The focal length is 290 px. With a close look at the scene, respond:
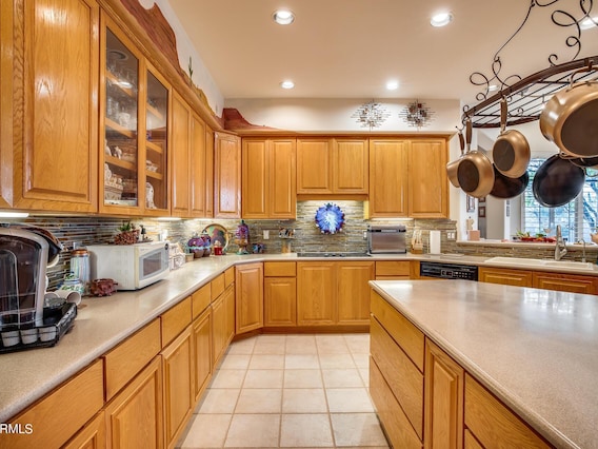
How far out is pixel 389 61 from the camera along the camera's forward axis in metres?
2.88

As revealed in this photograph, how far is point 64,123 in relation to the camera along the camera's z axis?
44.5 inches

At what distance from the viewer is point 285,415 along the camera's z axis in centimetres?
195

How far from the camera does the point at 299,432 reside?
70.5 inches

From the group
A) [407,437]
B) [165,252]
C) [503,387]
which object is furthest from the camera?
[165,252]

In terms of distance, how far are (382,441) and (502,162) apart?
67.7 inches

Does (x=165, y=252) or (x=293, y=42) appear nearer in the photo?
(x=165, y=252)

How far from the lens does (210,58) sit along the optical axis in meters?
2.82

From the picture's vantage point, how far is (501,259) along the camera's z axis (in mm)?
3192

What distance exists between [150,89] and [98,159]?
77cm

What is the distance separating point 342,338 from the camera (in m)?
3.29

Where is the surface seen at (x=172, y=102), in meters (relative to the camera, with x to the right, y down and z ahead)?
(-0.94, -0.90, 2.13)

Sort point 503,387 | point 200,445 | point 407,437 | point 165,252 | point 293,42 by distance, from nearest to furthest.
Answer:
point 503,387 → point 407,437 → point 200,445 → point 165,252 → point 293,42

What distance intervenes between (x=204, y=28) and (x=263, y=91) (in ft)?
3.88

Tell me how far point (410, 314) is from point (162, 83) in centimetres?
210

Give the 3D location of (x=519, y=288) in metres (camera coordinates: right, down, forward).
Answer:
(1.30, 0.38, 1.73)

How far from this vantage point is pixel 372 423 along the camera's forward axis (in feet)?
6.16

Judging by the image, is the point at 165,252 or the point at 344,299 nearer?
the point at 165,252

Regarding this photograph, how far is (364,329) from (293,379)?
1.35m

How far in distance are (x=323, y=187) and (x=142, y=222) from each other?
208 centimetres

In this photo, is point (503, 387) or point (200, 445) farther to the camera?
point (200, 445)

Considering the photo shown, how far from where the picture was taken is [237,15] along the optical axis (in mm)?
2223

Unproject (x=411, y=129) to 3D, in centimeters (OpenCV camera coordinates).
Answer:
(145, -123, 377)
